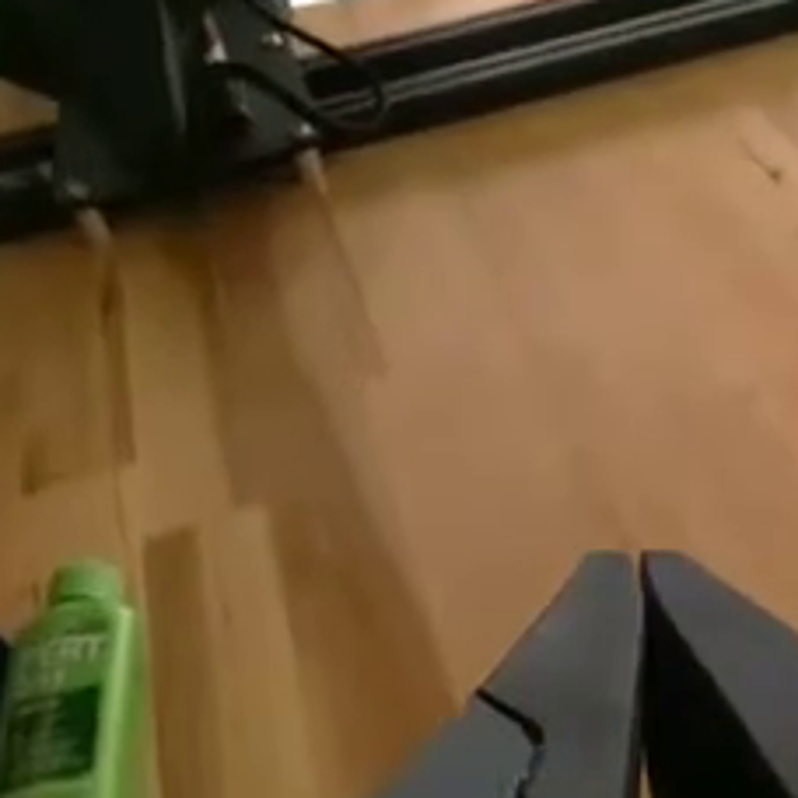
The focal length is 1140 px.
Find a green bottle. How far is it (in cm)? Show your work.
Position in the image: (75, 750)
Edge pixels: (4, 700), (144, 695)
Size in pixels = √((144 − 4)² + (700 − 695)²) = 140 px
Actual size ≈ 3.9 cm
Depth = focal length × actual size ÷ size in pixels = 1140 × 3.9 ÷ 140 = 31.8 cm
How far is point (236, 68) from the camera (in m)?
0.536
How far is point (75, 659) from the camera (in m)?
0.331
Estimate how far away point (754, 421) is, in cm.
40.3
